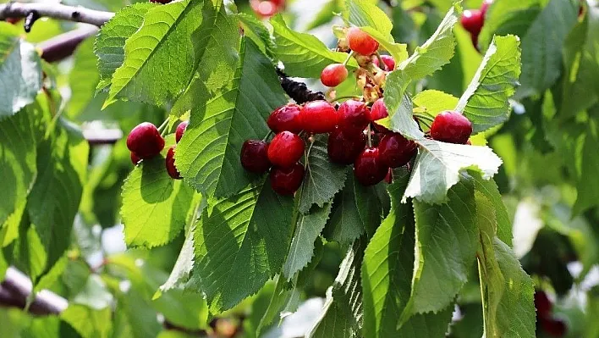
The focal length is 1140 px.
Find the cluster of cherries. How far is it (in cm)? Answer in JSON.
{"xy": [153, 145], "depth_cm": 68.8}
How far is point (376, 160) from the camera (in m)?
0.599
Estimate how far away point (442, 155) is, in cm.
56.5
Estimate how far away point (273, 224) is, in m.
0.621
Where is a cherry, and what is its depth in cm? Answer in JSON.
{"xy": [451, 128], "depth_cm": 59.0}
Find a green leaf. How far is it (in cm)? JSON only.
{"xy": [229, 127], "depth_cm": 62.9}
